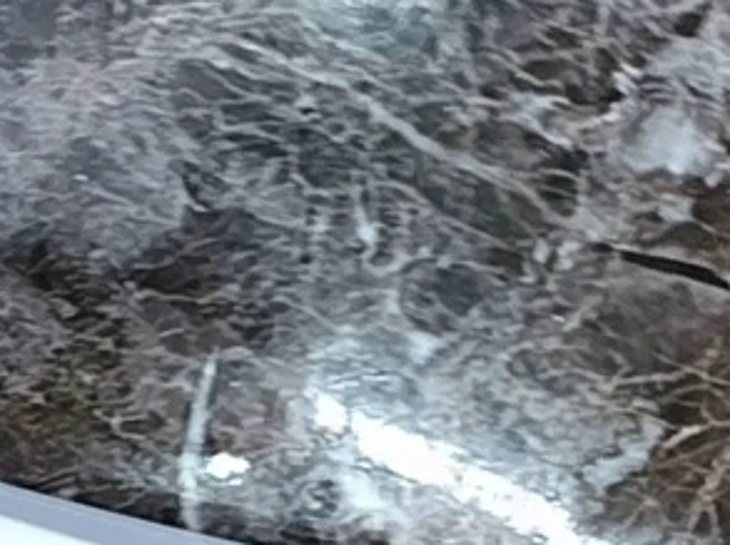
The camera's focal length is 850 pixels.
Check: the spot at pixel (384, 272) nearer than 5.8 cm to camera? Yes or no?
No.
